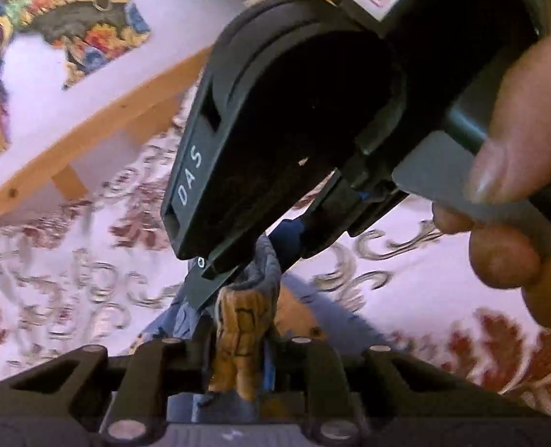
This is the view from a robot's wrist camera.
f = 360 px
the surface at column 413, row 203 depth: 0.307 meters.
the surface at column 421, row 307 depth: 0.216 meters.
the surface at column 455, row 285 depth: 0.217 meters.
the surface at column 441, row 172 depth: 0.098 meters.
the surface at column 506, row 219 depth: 0.084 meters.
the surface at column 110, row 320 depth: 0.379 meters.
